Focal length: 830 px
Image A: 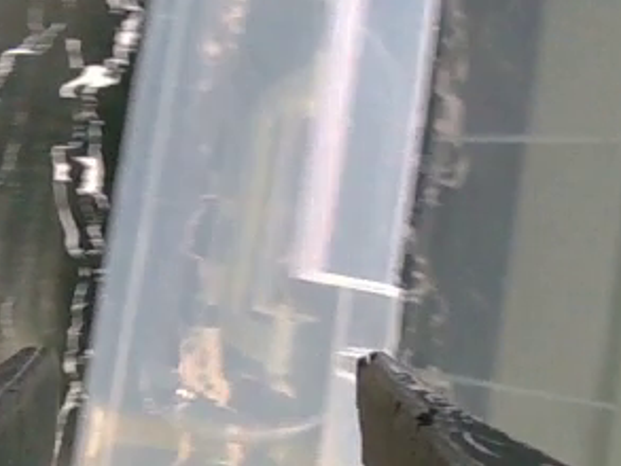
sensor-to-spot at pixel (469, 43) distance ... 17.5 inches
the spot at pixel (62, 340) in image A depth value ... 12.5 inches
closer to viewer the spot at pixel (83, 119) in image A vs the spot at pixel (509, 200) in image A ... The spot at pixel (83, 119) in image A
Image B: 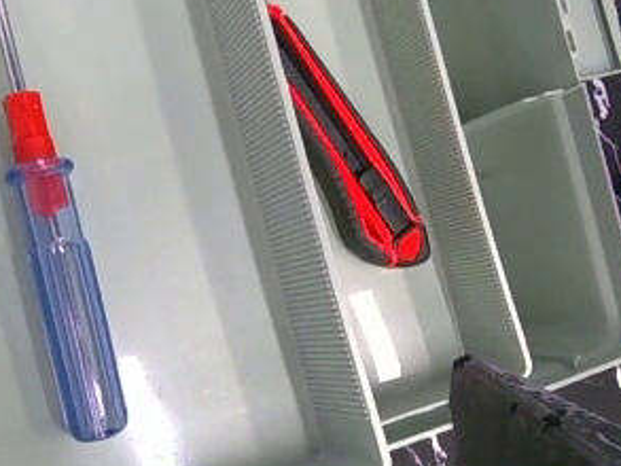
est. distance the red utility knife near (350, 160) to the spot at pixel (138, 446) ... 7.0 inches
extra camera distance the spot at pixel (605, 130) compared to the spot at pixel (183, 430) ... 15.0 inches
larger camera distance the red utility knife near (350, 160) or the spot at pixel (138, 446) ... The red utility knife near (350, 160)
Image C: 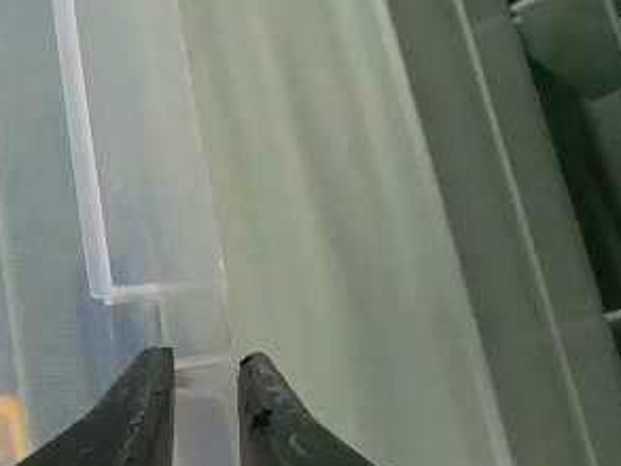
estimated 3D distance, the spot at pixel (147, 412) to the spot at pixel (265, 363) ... 1.2 inches
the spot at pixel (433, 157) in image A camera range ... 17.0 inches
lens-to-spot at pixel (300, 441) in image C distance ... 3.9 inches
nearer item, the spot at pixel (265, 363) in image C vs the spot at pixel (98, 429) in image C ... The spot at pixel (98, 429) in image C
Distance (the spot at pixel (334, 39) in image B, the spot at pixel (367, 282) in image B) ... 4.8 inches
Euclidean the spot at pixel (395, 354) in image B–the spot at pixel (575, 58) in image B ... 8.8 inches
